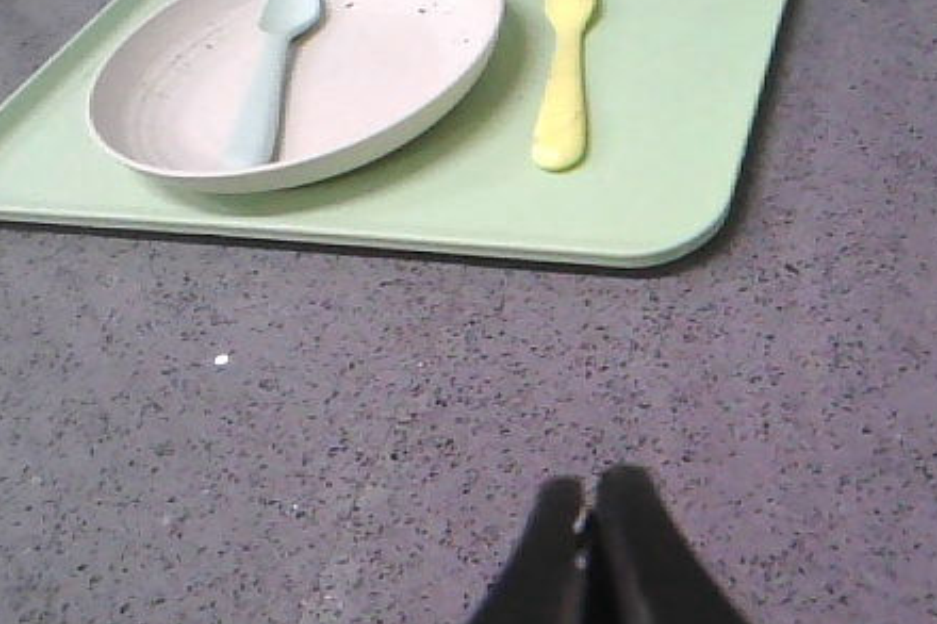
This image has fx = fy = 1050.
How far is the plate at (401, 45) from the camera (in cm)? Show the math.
Actual size ≈ 18.9 cm
Edge pixels: (89, 128), (501, 10)
Size in the image = √((501 - 89)² + (128 - 10)²) = 429 px
Depth = focal length · actual size / size in the image = 1050 · 18.9 / 429 = 46.3 cm
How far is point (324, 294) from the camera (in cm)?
40.2
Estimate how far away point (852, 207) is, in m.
0.39
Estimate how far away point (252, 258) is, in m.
0.42
